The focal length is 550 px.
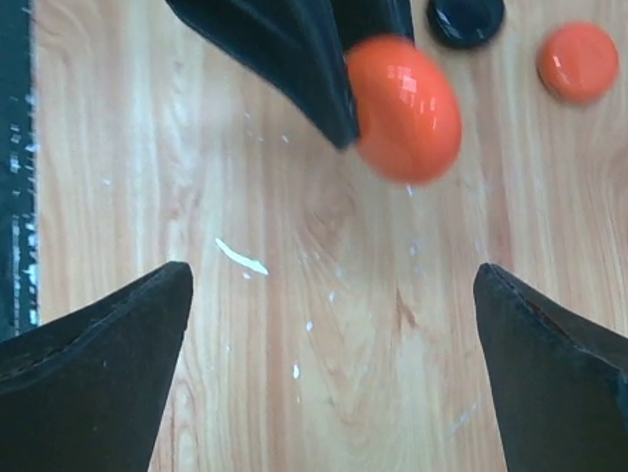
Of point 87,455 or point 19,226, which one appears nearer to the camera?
point 87,455

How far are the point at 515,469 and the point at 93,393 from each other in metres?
0.085

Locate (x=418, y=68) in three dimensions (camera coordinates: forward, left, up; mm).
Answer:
(162, -31, 50)

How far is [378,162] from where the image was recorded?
18.2 centimetres

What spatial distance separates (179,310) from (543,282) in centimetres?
25.4

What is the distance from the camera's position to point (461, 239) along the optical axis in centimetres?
32.9

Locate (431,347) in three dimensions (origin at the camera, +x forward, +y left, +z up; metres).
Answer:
(0.325, -0.069, -0.065)

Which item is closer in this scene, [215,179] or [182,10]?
[182,10]

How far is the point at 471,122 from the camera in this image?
0.333m

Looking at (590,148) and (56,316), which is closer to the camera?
(56,316)

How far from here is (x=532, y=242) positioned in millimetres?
332

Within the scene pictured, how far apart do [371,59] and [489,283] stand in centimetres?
7.5

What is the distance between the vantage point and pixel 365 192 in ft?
1.072

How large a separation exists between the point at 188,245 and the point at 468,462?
206 millimetres

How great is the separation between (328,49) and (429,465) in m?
0.256

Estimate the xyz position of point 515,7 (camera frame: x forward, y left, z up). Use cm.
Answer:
(33.8, -12.9, 14.6)

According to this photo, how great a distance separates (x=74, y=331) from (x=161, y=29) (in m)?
0.267

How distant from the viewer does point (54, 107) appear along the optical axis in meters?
0.318

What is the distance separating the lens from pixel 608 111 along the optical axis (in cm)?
33.9

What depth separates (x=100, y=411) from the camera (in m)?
0.104

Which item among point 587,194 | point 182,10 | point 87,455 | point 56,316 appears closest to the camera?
point 87,455

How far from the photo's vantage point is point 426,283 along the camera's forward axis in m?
0.327

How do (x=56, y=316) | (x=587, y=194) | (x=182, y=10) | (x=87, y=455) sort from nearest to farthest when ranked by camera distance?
(x=87, y=455) → (x=182, y=10) → (x=56, y=316) → (x=587, y=194)
